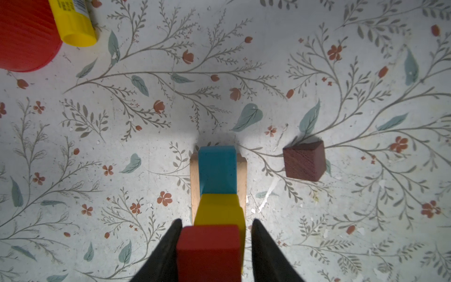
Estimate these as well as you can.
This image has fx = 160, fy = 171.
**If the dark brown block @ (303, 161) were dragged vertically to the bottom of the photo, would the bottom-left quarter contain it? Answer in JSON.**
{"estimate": "no"}

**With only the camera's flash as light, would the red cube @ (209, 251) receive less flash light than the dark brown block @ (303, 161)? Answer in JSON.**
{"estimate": "no"}

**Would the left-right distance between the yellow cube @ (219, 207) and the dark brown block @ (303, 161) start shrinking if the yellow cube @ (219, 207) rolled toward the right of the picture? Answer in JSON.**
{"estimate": "yes"}

